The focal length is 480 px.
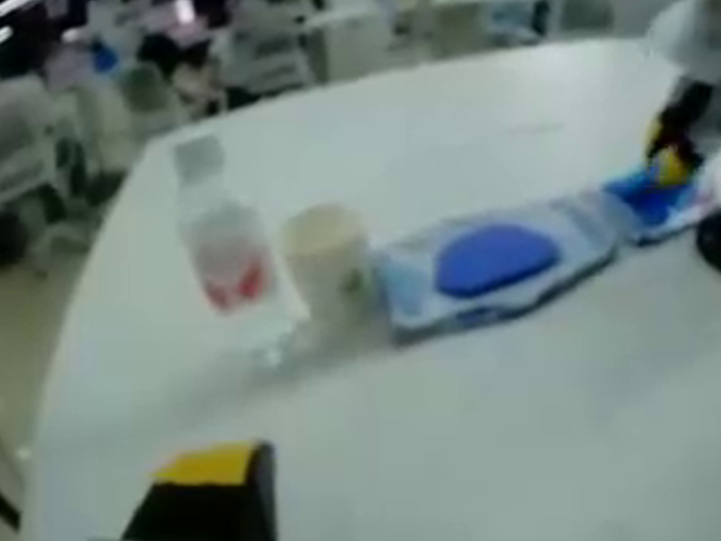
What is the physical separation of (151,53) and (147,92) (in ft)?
0.77

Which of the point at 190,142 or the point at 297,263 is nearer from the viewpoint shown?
the point at 190,142

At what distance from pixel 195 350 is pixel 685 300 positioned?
0.41 meters

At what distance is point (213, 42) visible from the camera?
116.98 inches

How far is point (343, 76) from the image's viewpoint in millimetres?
3088

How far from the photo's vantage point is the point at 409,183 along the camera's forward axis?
582mm

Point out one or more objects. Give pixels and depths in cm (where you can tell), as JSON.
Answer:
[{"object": "blue tissue pack", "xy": [637, 197], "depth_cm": 40.6}, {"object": "clear bottle", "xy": [224, 236]}, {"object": "paper cup", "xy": [327, 259], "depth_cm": 33.9}, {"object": "blue lid", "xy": [493, 263], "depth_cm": 39.0}, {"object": "white oval table", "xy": [528, 441], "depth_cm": 26.0}]

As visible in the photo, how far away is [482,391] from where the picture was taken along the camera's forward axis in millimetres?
301

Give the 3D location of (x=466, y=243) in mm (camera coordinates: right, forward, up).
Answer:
(93, 420, 24)

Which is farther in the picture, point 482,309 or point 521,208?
point 521,208

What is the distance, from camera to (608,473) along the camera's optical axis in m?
0.23

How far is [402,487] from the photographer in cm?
25.9

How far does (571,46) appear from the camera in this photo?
1.17m

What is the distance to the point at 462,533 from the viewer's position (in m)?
0.23

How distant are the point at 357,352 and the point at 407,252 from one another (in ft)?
0.37

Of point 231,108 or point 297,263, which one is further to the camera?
point 231,108

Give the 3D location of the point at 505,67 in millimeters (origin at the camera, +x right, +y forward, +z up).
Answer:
(317, 1029, 477)

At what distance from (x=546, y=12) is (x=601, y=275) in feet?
8.36
